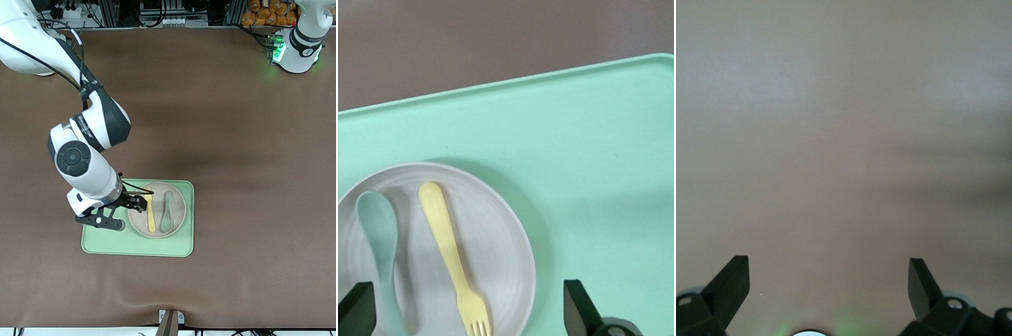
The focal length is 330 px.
Measured from the camera, the tray at 600,174 is 0.290 m away.
Measured from the camera, the fork at 451,255 is 0.297 m away.
Measured from the camera, the spoon at 383,252 is 0.292 m away.
Measured from the camera, the spot at 568,9 is 0.285 m away.
Measured from the camera, the spot at 647,96 is 0.281 m away.
Measured from the camera, the spot at 338,144 is 0.310 m away.
